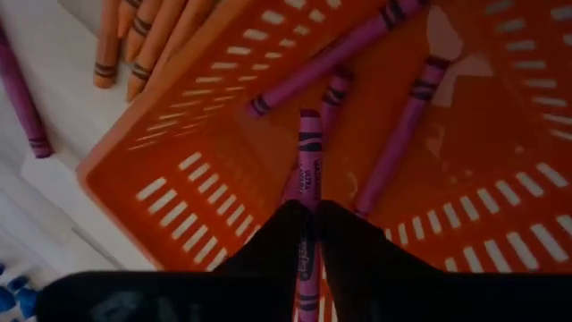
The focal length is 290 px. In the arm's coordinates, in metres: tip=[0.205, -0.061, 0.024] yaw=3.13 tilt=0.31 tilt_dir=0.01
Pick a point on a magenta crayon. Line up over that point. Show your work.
Magenta crayon: pixel (308, 165)
Where the gripper would land: (330, 179)
Offset right in the image ≈ 0.000 m
Offset up in the image ≈ 0.021 m
Image right, in the arm's axes = (cos(yaw), sin(yaw)) = (cos(3.13), sin(3.13)) = (-1.000, 0.012)
Image up, in the arm's axes = (-sin(yaw), cos(yaw)) = (-0.012, -1.000)
Move = offset right * image right + offset up * image up = 0.000 * (-1.000, 0.012) + 0.021 * (-0.012, -1.000) = (0.000, -0.021) m
Target = tip + move = (0.205, -0.061) + (0.000, -0.021) = (0.205, -0.082) m
Distance to move = sqrt(0.000^2 + (-0.021)^2) = 0.021 m
Lined up before moving (within 0.02 m)? 0.021 >= 0.02, so no
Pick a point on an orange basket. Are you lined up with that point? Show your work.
Orange basket: pixel (465, 134)
Where the gripper would land: (330, 179)
Offset right in the image ≈ 0.054 m
Offset up in the image ≈ 0.026 m
Image right, in the arm's axes = (cos(yaw), sin(yaw)) = (cos(3.13), sin(3.13)) = (-1.000, 0.012)
Image up, in the arm's axes = (-sin(yaw), cos(yaw)) = (-0.012, -1.000)
Move = offset right * image right + offset up * image up = 0.054 * (-1.000, 0.012) + 0.026 * (-0.012, -1.000) = (-0.054, -0.025) m
Target = tip + move = (0.205, -0.061) + (-0.054, -0.025) = (0.151, -0.086) m
Distance to move = sqrt((-0.054)^2 + (-0.025)^2) = 0.060 m
Lined up (within 0.02 m)? 0.060 >= 0.02, so no
